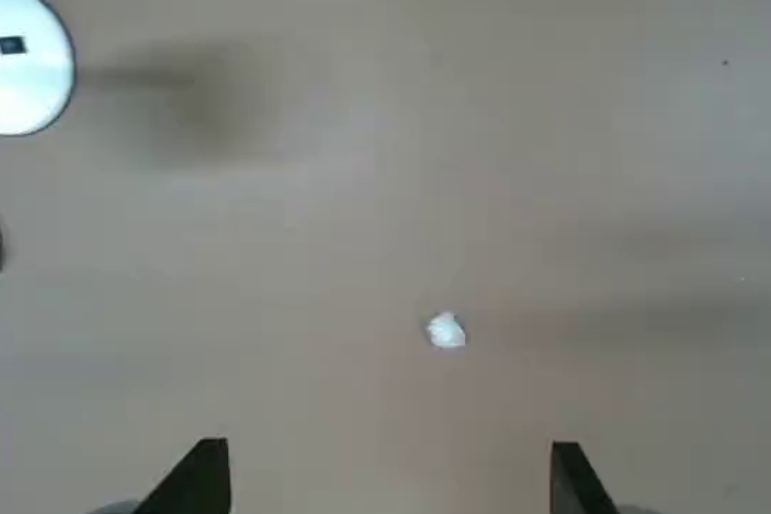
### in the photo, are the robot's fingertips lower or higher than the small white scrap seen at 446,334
The robot's fingertips are lower in the photo.

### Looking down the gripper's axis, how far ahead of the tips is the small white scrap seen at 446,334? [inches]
Close to 14.3 in.

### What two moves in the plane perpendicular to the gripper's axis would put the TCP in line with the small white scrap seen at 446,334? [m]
It's 0.024 m right and 0.054 m down.

